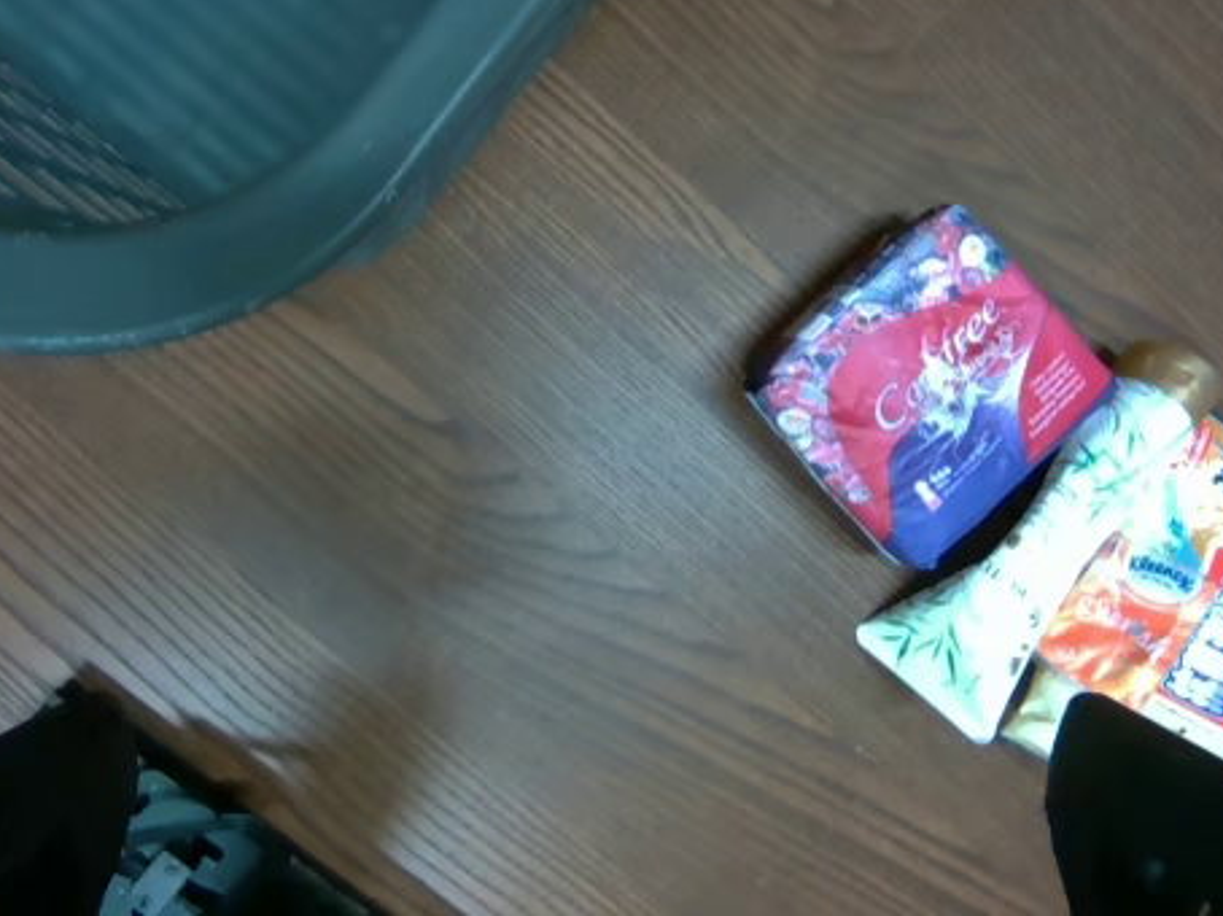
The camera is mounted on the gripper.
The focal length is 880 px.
Q: Not the length, the width: how wide is the red packet at (938, 389)?
A: roughly 0.130 m
Q: How far back from the lens is the tube at (1049, 580)?
A: roughly 0.406 m
Q: depth of the snack packet at (1208, 618)
A: roughly 0.426 m
